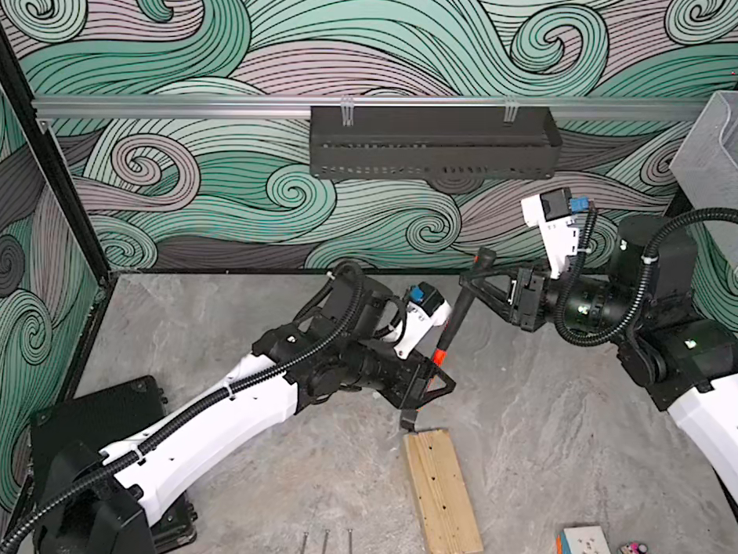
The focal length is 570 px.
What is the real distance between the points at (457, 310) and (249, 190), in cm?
60.5
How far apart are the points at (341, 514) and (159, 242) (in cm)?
69.4
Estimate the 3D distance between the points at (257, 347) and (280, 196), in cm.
62.9
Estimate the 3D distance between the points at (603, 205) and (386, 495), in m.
0.716
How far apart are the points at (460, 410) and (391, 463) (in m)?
0.163
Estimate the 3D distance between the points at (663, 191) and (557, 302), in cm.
71.5
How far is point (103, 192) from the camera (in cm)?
112.5
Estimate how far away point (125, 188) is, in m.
1.121
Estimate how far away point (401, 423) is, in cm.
76.1
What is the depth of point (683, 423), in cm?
49.7
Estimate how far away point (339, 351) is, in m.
0.609
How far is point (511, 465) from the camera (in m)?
0.949
